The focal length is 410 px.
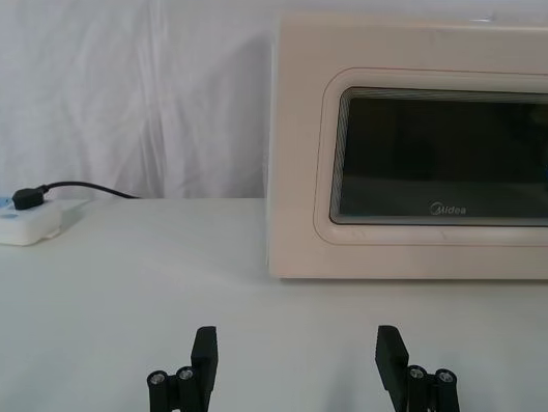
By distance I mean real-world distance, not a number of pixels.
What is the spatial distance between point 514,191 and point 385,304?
160 millimetres

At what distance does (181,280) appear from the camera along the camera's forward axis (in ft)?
1.37

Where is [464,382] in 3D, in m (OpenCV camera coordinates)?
(0.141, 0.130, 0.303)

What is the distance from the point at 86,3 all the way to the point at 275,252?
1.515 ft

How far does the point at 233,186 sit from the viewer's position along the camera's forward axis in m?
0.69

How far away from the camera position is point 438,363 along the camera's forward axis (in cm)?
31.9

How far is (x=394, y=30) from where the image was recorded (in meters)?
0.31

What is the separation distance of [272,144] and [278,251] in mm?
101

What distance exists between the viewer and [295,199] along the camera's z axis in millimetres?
364

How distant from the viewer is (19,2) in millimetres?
564

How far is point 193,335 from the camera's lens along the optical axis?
34.3cm

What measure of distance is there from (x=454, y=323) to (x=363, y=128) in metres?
0.19

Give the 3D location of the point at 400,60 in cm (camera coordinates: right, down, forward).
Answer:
(10.0, -11.4, 32.0)

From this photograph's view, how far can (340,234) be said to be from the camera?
0.38 meters

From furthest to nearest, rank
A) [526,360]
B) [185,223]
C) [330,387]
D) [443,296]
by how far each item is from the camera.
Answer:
1. [185,223]
2. [443,296]
3. [526,360]
4. [330,387]

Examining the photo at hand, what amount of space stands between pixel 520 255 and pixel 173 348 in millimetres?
336

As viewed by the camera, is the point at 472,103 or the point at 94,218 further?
the point at 94,218

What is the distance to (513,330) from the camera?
1.174 feet

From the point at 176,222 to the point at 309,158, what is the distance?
0.26 meters

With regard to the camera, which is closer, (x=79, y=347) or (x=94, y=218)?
(x=79, y=347)

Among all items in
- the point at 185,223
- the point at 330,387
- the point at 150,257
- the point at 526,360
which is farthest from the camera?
the point at 185,223

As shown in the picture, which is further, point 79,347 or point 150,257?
point 150,257

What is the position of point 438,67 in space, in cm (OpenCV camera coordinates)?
(13.2, -11.0, 32.4)
